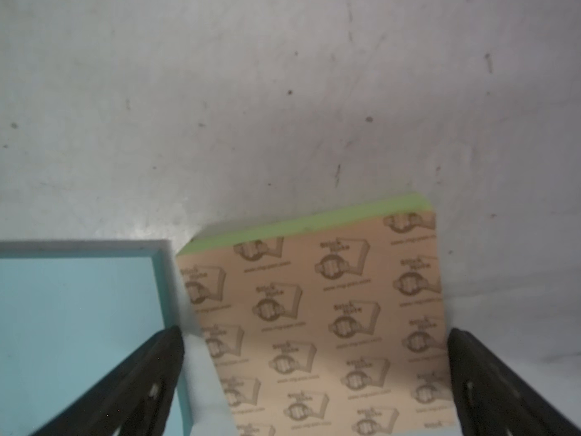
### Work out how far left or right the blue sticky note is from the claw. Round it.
Left: 0.09 meters.

